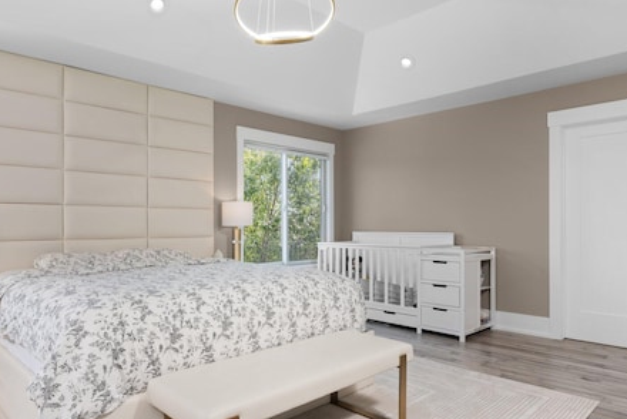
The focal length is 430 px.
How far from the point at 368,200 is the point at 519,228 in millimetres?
1869

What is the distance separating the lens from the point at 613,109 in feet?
13.6

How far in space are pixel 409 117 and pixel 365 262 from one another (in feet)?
6.25

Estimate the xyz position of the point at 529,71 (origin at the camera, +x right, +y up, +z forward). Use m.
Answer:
(1.79, 1.15, 3.99)

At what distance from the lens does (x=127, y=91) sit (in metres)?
3.72

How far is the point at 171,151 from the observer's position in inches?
159

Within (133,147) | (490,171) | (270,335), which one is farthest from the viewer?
(490,171)

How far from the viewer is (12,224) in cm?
301

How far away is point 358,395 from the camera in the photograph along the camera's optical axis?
2.76 m

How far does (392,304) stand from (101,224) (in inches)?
119

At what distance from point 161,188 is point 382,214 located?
9.65 feet

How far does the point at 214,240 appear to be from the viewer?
4447 mm

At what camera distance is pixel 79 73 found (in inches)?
134

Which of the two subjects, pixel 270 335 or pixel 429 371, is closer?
pixel 270 335

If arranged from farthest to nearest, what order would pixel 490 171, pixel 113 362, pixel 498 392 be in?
pixel 490 171, pixel 498 392, pixel 113 362

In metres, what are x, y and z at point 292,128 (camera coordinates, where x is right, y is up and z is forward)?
(-0.28, 0.98, 5.43)

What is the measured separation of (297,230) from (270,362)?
3.62 metres

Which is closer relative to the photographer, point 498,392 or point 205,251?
point 498,392

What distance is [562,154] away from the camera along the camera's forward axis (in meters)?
4.44

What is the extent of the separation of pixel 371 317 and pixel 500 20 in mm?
3054

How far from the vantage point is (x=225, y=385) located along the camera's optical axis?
169cm

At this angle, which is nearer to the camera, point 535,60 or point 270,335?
point 270,335

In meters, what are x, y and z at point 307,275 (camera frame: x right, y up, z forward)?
(-0.05, -0.42, 2.75)
